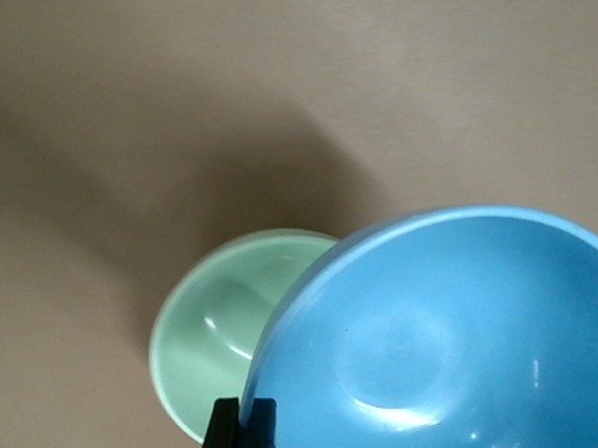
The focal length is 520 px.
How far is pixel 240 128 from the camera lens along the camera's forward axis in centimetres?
27.1

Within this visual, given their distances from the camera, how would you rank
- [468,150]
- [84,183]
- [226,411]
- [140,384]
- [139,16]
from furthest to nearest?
[140,384]
[468,150]
[84,183]
[139,16]
[226,411]

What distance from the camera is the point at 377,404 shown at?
19.0 centimetres

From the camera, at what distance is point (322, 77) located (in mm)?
269

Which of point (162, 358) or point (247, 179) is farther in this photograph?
point (247, 179)

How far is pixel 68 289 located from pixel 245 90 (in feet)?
0.489

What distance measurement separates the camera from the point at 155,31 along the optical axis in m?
0.249

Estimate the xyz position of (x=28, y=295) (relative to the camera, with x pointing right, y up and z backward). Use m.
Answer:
(-0.152, -0.040, -0.286)

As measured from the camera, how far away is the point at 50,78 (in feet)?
0.818

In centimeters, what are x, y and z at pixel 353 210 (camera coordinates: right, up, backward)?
(3.0, 0.7, -29.6)

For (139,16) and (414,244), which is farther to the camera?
(139,16)

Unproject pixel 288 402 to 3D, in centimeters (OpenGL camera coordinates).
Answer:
(-0.4, -6.1, -17.6)

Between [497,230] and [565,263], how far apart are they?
0.067 feet

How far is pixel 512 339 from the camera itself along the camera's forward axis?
0.582 feet

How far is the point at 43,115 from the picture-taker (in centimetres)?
25.4

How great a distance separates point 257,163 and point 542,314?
16.1 cm

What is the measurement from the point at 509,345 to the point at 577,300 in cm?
3.0

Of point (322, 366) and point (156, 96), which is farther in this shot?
point (156, 96)

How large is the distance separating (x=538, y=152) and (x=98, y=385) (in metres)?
0.293

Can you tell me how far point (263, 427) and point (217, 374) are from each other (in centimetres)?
15.8

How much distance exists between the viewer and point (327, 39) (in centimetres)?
26.3

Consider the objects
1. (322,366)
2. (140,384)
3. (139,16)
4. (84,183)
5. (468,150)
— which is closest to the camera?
(322,366)

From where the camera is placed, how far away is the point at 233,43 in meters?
0.257
